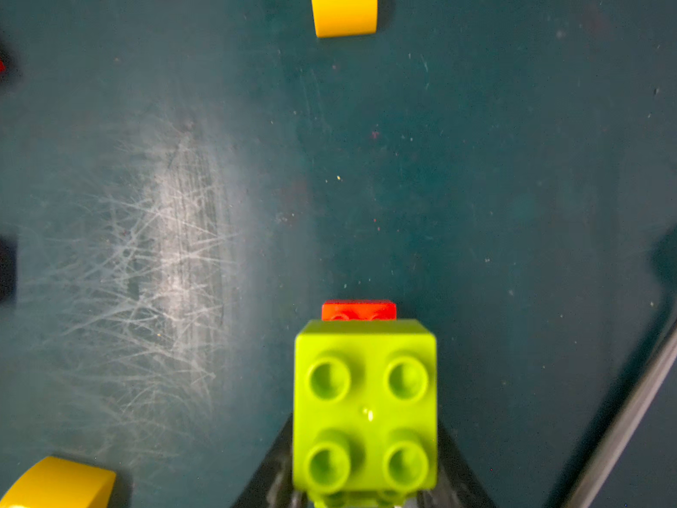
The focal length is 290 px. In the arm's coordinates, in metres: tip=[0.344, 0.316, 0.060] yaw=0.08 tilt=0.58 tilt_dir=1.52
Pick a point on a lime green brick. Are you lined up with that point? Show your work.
Lime green brick: at (364, 404)
Where the gripper would land: (355, 420)
Error right in the image ≈ -0.001 m
Error up in the image ≈ 0.016 m
Image right, in the arm's axes = (cos(yaw), sin(yaw)) = (cos(0.08), sin(0.08)) = (0.997, 0.080)
Image up, in the arm's axes = (-sin(yaw), cos(yaw)) = (-0.080, 0.997)
Move = error right * image right + error up * image up = -0.001 * (0.997, 0.080) + 0.016 * (-0.080, 0.997) = (-0.002, 0.016) m
Target = tip + move = (0.344, 0.316) + (-0.002, 0.016) = (0.342, 0.332) m
Distance to move = sqrt((-0.002)^2 + 0.016^2) = 0.016 m
Lined up (within 0.02 m)? 0.016 < 0.02, so yes
